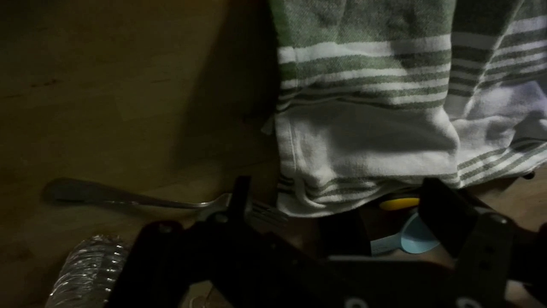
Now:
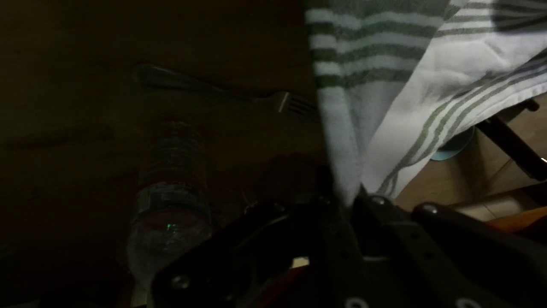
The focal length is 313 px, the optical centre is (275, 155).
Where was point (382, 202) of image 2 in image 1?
on the gripper
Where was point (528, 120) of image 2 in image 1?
[515, 197]
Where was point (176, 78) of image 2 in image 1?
[101, 188]
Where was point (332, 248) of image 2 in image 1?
on the gripper
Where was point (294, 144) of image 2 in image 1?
hidden
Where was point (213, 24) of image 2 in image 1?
[138, 131]
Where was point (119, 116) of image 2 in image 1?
[38, 232]
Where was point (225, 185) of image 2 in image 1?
hidden
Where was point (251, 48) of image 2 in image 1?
[186, 152]
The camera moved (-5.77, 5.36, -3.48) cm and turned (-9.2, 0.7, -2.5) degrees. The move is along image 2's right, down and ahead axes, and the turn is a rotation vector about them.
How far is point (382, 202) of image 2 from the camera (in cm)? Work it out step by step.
Same point in image 1: it moves with the camera, so can't triangulate
Estimated depth ≈ 12.7 cm
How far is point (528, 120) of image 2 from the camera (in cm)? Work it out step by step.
Same point in image 1: (515, 197)
Lens distortion: small
Without the rotation = (515, 197) rotated by (9.2, -0.7, 2.5) degrees = (505, 156)
Shift in y = 156 - 120 = 36 px
Pixels from centre = 156 - 155 = 1 px
Depth = (focal length * move down - pixels from centre * move ahead) / shift = (313 * 5.36 - 1 * (-3.48)) / 36 = (1677.68 - (-3.48)) / 36 = 1681.16 / 36 = 46.7 cm
